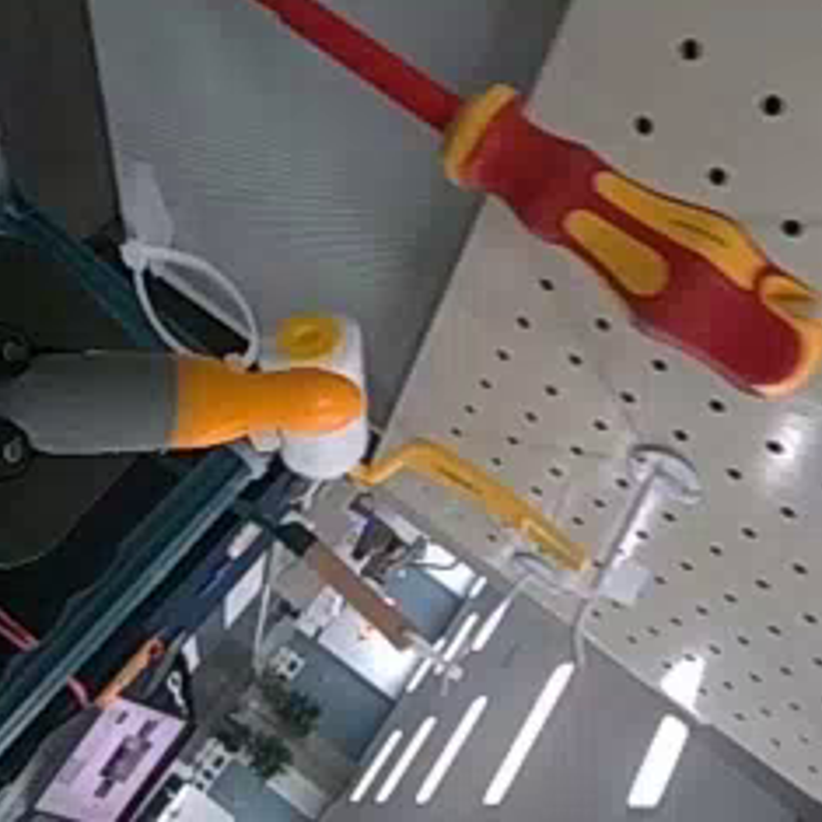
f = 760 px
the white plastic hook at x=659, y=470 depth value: 35.9 centimetres
